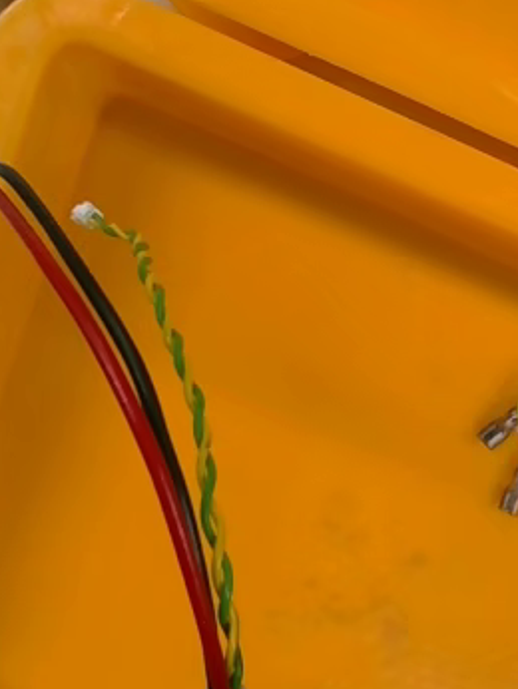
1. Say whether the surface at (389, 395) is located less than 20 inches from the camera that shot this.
Yes
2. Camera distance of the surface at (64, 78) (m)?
0.207 meters
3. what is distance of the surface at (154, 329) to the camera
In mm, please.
272 millimeters
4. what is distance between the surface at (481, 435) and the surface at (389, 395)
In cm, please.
3.5 centimeters
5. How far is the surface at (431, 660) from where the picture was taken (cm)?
29.5 centimeters
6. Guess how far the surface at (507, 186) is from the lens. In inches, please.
7.9 inches
